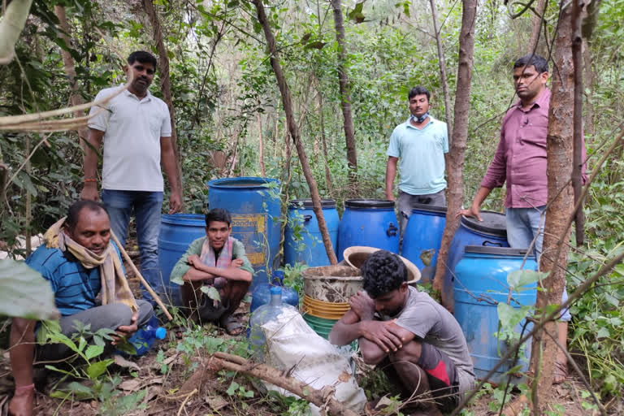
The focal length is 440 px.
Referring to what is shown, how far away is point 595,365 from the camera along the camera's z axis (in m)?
2.38

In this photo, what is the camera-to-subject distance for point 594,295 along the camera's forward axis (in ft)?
8.13

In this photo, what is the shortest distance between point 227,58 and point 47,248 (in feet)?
16.8

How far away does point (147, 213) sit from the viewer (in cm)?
313

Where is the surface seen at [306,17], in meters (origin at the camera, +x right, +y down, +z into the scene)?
(-0.07, -2.46, 5.63)

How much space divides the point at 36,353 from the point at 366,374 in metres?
1.63

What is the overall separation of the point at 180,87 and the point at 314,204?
272 cm

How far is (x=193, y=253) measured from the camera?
2947 millimetres

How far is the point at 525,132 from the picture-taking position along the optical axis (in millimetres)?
2648

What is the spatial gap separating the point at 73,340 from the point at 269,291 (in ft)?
3.71

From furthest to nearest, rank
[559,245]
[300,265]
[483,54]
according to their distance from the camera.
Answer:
[483,54] > [300,265] > [559,245]

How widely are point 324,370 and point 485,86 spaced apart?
6.59 m

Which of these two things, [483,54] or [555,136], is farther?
[483,54]

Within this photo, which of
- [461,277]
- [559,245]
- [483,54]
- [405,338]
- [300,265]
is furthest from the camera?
[483,54]

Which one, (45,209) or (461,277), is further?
(45,209)

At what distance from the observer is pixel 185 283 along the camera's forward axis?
112 inches

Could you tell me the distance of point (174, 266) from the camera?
3039 mm

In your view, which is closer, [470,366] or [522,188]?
[470,366]

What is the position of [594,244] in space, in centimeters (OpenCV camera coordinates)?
(172, 22, 266)

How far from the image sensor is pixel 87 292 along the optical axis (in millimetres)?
2223

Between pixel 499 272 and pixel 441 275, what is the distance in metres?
0.68

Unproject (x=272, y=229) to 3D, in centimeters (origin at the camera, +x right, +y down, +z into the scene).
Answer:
(-32, 18, 360)

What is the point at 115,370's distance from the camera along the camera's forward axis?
2.31m
